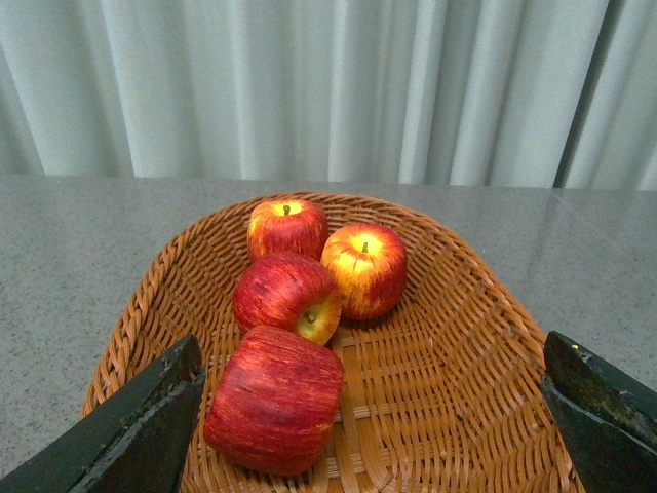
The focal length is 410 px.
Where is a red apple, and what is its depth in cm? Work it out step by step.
Location: (365, 257)
Opposite edges: (351, 224), (386, 311)
Apparent size = √((386 − 351)² + (311 − 224)²) = 94 px
Actual size ≈ 7.2 cm
Depth = focal length × actual size / apparent size = 410 × 7.2 / 94 = 31.4 cm
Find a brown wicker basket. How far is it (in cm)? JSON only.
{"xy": [443, 413], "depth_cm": 25.0}
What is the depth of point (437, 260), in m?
0.332
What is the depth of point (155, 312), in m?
0.258
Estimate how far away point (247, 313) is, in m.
0.251
